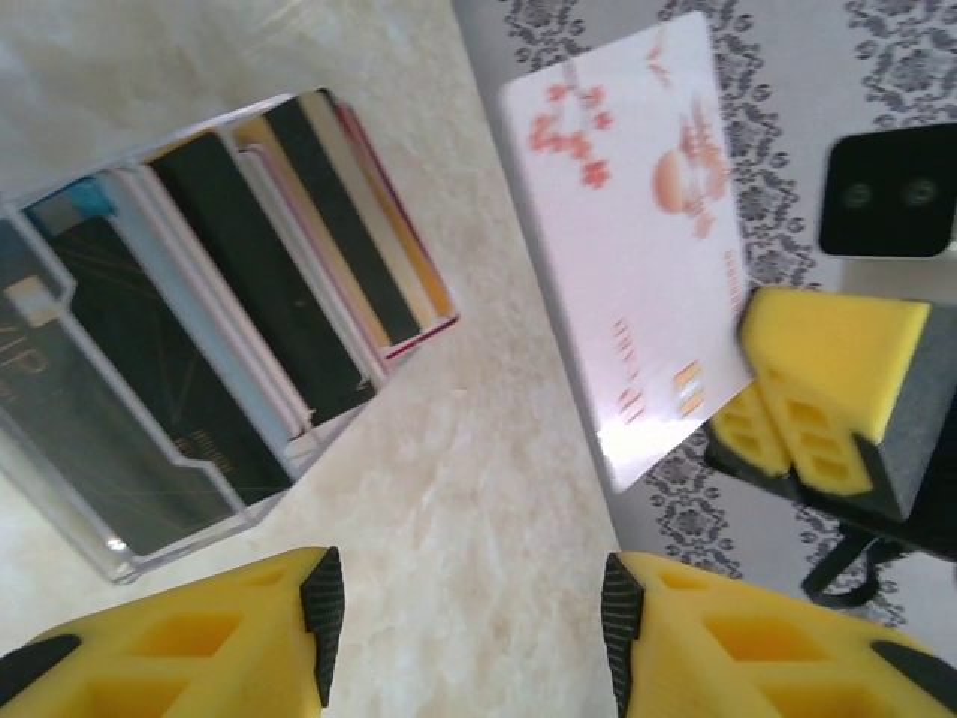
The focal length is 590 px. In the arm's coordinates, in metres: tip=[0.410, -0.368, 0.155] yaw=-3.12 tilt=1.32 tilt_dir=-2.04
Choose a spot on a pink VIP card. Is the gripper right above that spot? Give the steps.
Pink VIP card: pixel (616, 130)
Where the gripper would land: (13, 633)
Offset right in the picture: about -0.013 m (measured parallel to the ground, though from here the point appears right of the landing spot)
Offset up in the picture: about 0.072 m
Picture right, in the arm's axes = (cos(yaw), sin(yaw)) = (cos(-3.12), sin(-3.12)) = (-1.000, -0.022)
Picture up, in the arm's axes = (-sin(yaw), cos(yaw)) = (0.022, -1.000)
Move = offset right * picture right + offset up * picture up = -0.013 * (-1.000, -0.022) + 0.072 * (0.022, -1.000) = (0.015, -0.072) m
Goal = tip + move = (0.410, -0.368) + (0.015, -0.072) = (0.425, -0.440) m
Length of the move = sqrt(0.015^2 + (-0.072)^2) = 0.074 m
Lined up (within 0.02 m)? 0.074 >= 0.02, so no
